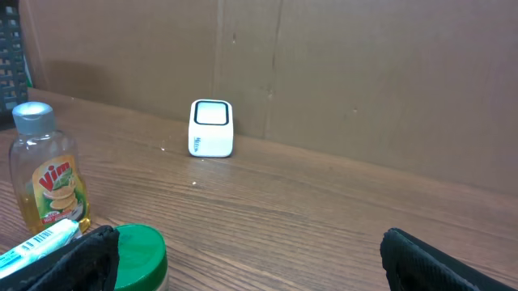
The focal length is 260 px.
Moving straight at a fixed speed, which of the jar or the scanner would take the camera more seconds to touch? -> The scanner.
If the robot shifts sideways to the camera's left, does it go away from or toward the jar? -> Toward.
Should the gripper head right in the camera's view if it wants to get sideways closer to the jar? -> No.
